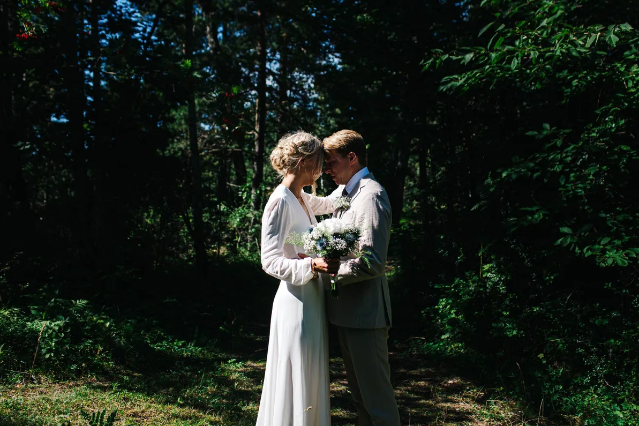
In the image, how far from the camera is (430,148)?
24.6ft

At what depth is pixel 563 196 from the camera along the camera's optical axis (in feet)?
16.0

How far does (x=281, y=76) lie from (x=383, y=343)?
1173cm

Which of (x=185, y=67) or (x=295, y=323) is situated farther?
(x=185, y=67)

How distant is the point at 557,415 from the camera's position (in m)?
4.56

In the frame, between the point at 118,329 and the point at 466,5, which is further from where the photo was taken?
the point at 466,5

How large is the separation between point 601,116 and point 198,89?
4.93 metres

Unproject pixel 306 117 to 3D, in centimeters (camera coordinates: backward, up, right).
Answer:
(-1563, 313, -42)

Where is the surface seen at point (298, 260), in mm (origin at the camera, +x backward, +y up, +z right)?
(-3170, -314, -143)

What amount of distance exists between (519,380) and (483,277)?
1603 millimetres

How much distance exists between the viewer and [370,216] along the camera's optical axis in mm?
3096

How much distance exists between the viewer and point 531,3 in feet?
17.5

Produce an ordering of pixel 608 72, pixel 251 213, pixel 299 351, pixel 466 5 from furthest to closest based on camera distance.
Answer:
pixel 251 213
pixel 466 5
pixel 608 72
pixel 299 351

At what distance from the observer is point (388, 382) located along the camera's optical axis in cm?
321

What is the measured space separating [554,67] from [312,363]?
404cm

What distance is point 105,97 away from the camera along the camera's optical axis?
785cm

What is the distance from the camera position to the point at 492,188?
5538 millimetres

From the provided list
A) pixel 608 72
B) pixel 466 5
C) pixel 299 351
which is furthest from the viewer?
pixel 466 5

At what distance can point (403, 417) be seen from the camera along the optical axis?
4645mm

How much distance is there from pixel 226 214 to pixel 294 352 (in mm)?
7849

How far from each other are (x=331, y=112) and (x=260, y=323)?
7.57 metres

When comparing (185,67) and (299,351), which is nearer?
(299,351)

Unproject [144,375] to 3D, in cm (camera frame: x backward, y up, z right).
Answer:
(-532, -182, -196)
